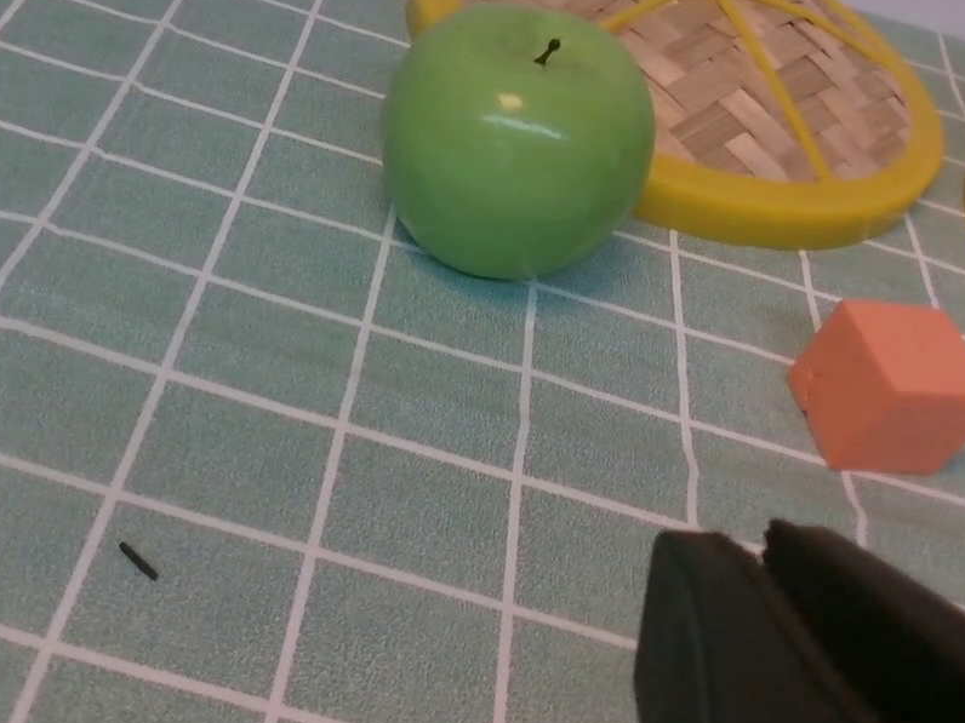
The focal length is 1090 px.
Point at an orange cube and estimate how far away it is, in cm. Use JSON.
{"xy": [897, 397], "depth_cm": 29.2}
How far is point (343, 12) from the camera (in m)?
0.424
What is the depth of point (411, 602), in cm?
25.3
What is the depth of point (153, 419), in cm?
27.2
